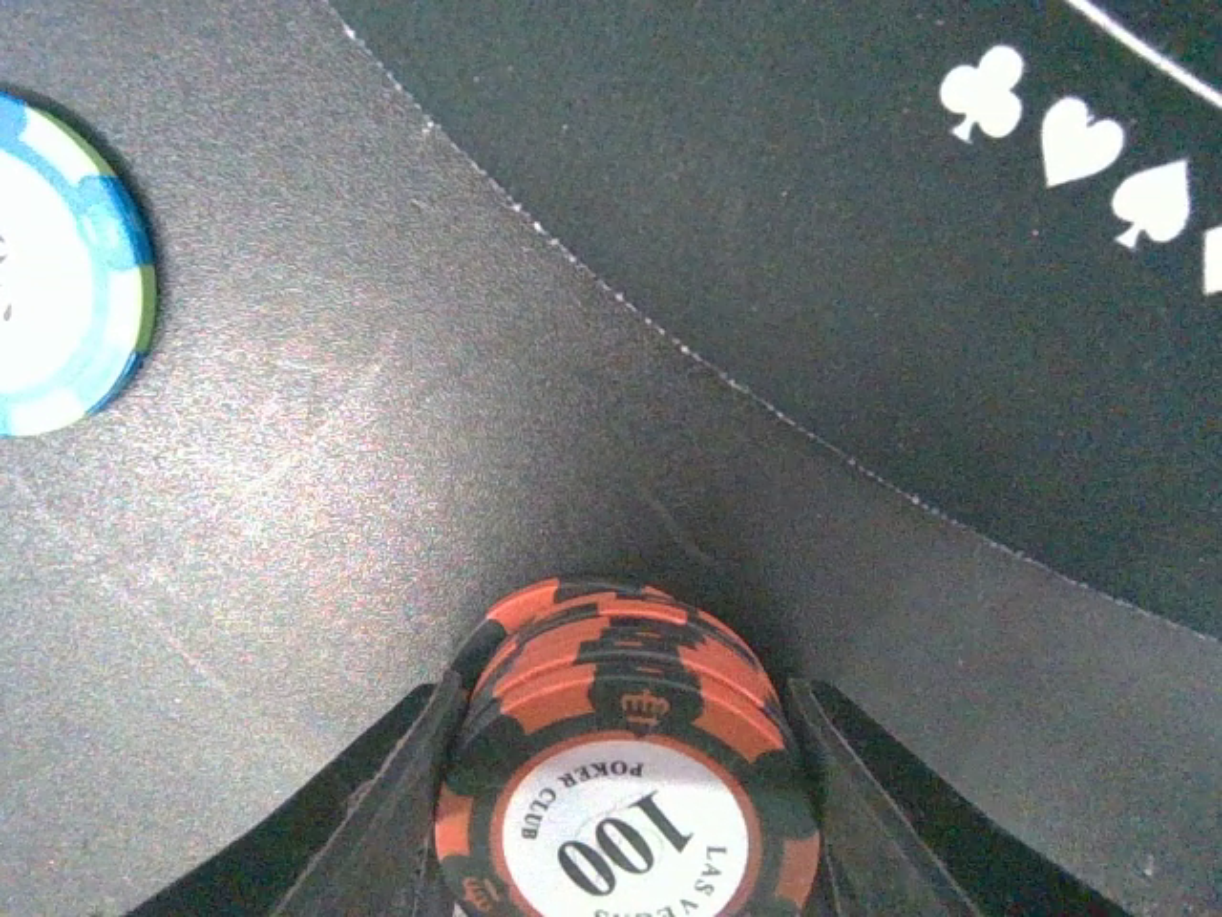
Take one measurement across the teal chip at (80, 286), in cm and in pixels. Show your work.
Real size: about 3.3 cm
Opposite edges: (80, 132), (80, 419)
Size in the image = 419 - 132 = 287 px
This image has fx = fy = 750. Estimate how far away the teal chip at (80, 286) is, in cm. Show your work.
Depth = focal length * real size / size in the image = 750 * 3.3 / 287 = 8.6 cm
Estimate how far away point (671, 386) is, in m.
0.089
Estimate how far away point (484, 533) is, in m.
0.095
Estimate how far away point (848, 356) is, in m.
0.084
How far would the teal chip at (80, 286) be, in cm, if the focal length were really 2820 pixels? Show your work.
Depth = focal length * real size / size in the image = 2820 * 3.3 / 287 = 32.4 cm
